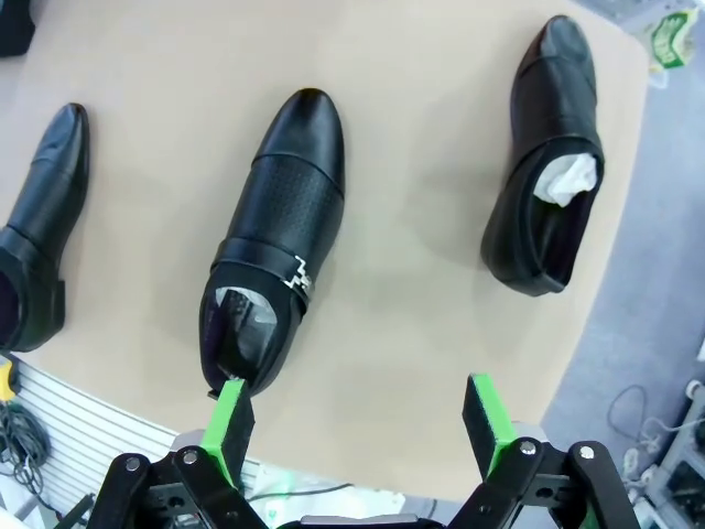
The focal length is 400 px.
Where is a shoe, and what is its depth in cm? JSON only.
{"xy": [275, 243], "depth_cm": 29.7}
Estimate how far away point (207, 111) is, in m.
0.346
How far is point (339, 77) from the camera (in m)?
0.339
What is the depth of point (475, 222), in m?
0.365
